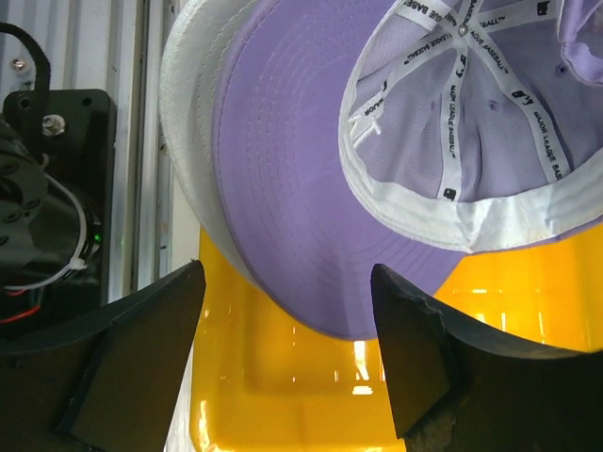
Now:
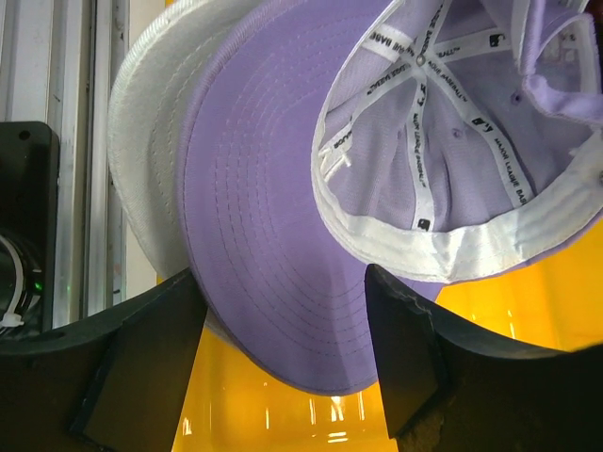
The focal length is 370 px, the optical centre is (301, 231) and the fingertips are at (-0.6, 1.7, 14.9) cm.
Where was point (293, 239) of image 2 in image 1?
[317, 195]
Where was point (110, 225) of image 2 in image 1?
[159, 186]
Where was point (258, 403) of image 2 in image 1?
[288, 348]
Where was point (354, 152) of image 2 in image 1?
[386, 120]
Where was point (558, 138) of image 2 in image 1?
[601, 111]
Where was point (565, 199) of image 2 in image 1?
[599, 172]
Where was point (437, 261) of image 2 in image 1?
[460, 230]
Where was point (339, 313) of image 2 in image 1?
[359, 267]
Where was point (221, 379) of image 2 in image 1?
[254, 320]
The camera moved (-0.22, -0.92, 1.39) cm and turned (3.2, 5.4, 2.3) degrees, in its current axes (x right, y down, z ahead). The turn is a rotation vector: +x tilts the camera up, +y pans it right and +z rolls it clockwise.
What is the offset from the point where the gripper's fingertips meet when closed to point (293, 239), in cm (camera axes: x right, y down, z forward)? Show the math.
Match in image 1: (317, 195)
Lens distortion: small
With the camera's turn undone = (317, 195) rotated by (-3.2, -5.4, -2.3) degrees = (281, 216)
Disparity in y = 216 - 239 = -23 px
Pixels from centre = 216 - 231 = -15 px
Depth = (focal length × move down - pixels from centre × move ahead) / disparity = (370 × (-0.92) - (-15) × 1.39) / (-23) = (-340.4 - (-20.85)) / (-23) = -319.55 / (-23) = 13.9 cm
Right of the camera = (x - centre x) × depth / focal length = (293 - 301) × 13.9 / 370 = -0.3 cm
Down from the camera = (y - centre y) × depth / focal length = (239 - 231) × 13.9 / 370 = 0.3 cm
Offset = (right, down, depth) - fingertips = (-0.3, 0.3, 13.9) - (-0.6, 1.7, 14.9) = (0.3, -1.4, -1.0) cm
Would closing now pinch that exact spot? maybe
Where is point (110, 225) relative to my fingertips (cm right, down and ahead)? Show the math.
Match in image 1: (159, 186)
Lens distortion: small
With the camera's turn undone = (159, 186) rotated by (-3.2, -5.4, -2.3) degrees = (117, 212)
Disparity in y = 212 - 225 = -13 px
Pixels from centre = 212 - 231 = -19 px
Depth = (focal length × move down - pixels from centre × move ahead) / disparity = (370 × (-0.92) - (-19) × 1.39) / (-13) = (-340.4 - (-26.41)) / (-13) = -313.99 / (-13) = 24.2 cm
Right of the camera = (x - centre x) × depth / focal length = (110 - 301) × 24.2 / 370 = -12.5 cm
Down from the camera = (y - centre y) × depth / focal length = (225 - 231) × 24.2 / 370 = -0.4 cm
Offset = (right, down, depth) - fingertips = (-12.5, -0.4, 24.2) - (-0.6, 1.7, 14.9) = (-11.9, -2.1, 9.3) cm
Would closing now pinch that exact spot? no
